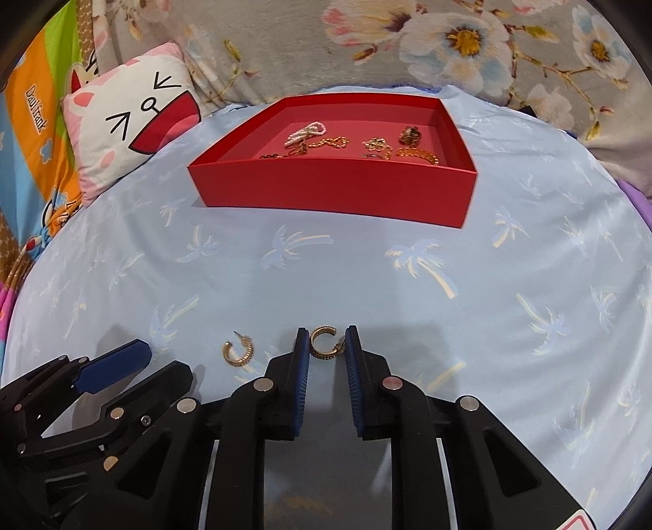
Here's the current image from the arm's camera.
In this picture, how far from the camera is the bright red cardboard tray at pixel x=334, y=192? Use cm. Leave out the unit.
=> 17.9
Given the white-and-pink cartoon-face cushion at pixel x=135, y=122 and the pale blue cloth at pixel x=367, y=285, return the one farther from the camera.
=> white-and-pink cartoon-face cushion
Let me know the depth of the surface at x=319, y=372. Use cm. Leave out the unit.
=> 11.8
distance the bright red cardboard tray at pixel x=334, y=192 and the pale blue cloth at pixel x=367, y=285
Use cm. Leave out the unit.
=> 7.6
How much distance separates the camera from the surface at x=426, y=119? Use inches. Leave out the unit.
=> 11.8
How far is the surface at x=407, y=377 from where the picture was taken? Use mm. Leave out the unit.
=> 111
